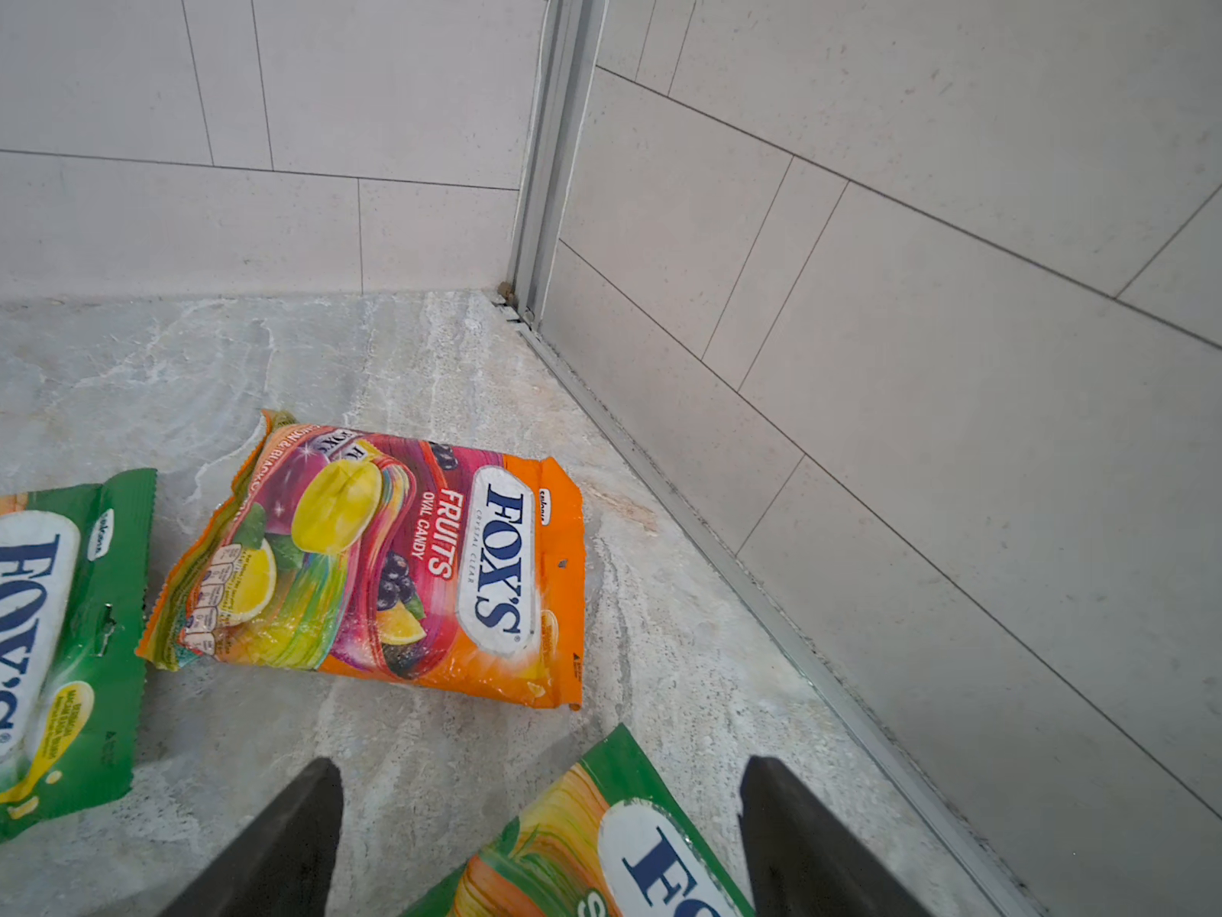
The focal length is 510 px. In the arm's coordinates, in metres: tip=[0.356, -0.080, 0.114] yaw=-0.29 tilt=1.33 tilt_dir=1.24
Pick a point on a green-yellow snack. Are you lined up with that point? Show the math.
Green-yellow snack: at (594, 849)
Spot straight below the gripper: (483, 908)
Offset right in the picture ≈ 0.035 m
Offset up in the picture ≈ 0.018 m
Picture right, in the arm's axes = (cos(yaw), sin(yaw)) = (cos(-0.29), sin(-0.29)) = (0.958, -0.286)
Picture up, in the arm's axes = (-sin(yaw), cos(yaw)) = (0.286, 0.958)
Move = offset right * picture right + offset up * picture up = 0.035 * (0.958, -0.286) + 0.018 * (0.286, 0.958) = (0.039, 0.007) m
Goal = tip + move = (0.356, -0.080) + (0.039, 0.007) = (0.395, -0.073) m
Length of the move = sqrt(0.039^2 + 0.007^2) = 0.040 m
Lined up (within 0.02 m)? 0.040 >= 0.02, so no
